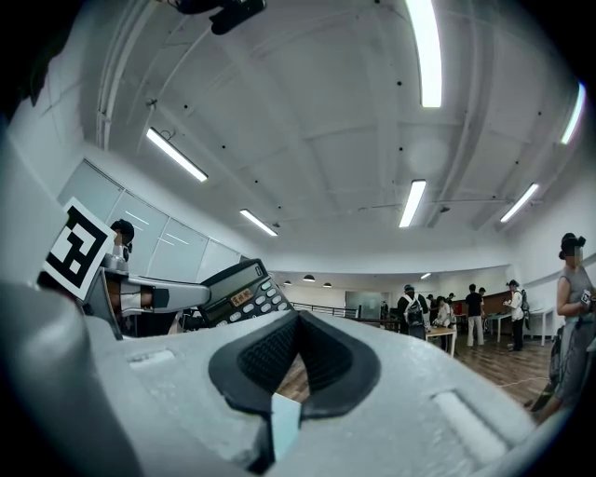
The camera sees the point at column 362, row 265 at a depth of 357.8 cm.
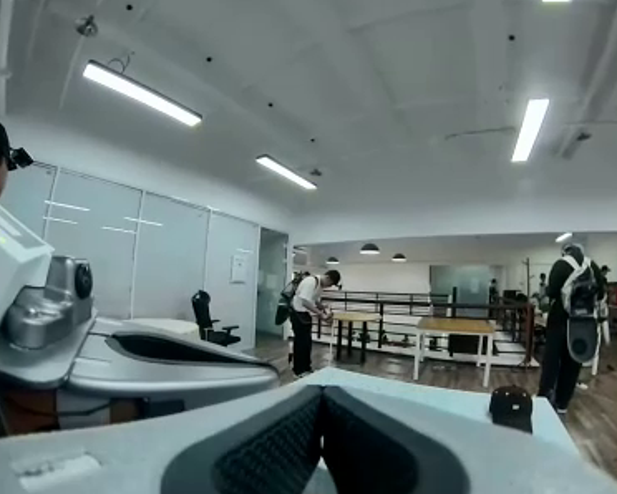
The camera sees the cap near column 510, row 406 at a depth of 63.9 cm.
